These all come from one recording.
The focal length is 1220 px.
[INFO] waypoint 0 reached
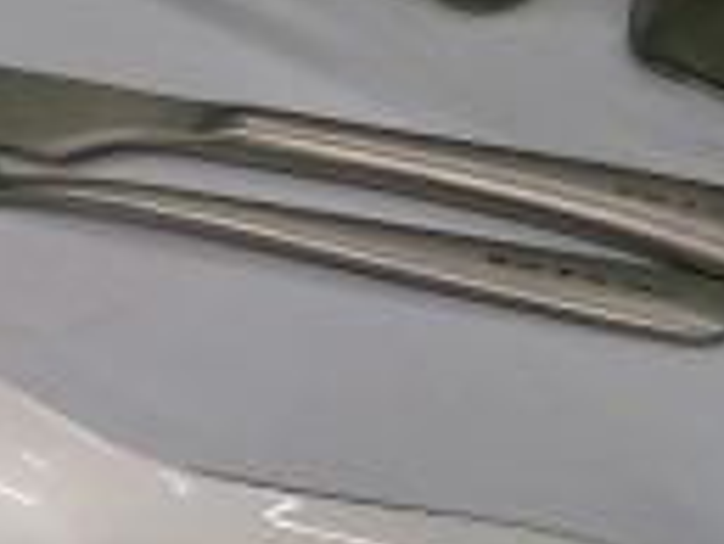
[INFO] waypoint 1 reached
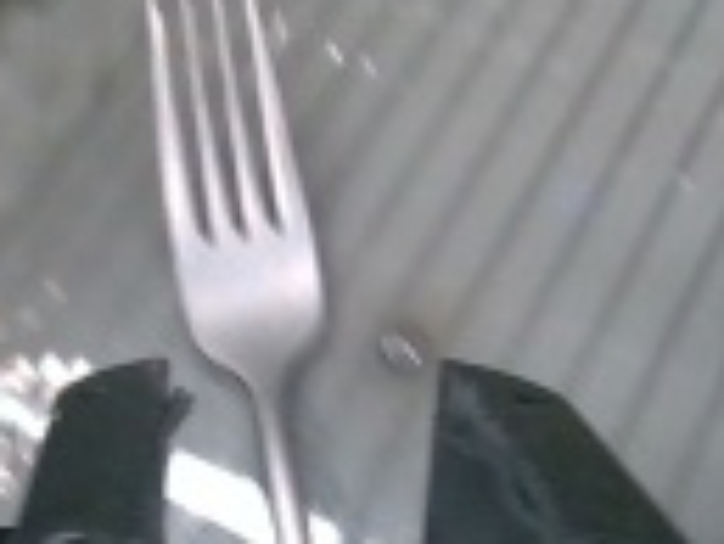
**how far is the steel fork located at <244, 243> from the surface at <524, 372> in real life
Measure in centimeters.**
About 5.1 centimeters.

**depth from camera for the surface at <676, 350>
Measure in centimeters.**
About 20.3 centimeters from the camera.

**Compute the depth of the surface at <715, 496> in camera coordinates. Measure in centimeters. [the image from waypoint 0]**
Roughly 17.1 centimeters from the viewpoint.

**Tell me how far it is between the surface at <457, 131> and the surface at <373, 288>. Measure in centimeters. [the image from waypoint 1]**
Best guess: 3.6 centimeters.

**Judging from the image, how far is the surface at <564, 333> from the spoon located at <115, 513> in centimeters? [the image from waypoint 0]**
Roughly 7.4 centimeters.

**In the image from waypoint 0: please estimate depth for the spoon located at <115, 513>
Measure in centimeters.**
It's about 16.8 centimeters away.

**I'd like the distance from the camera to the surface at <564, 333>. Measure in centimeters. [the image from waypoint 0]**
I'd estimate 19.3 centimeters.

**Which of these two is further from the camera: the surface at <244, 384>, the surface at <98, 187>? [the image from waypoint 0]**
the surface at <98, 187>

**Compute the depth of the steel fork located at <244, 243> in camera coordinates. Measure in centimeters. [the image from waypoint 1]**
Around 20.8 centimeters.

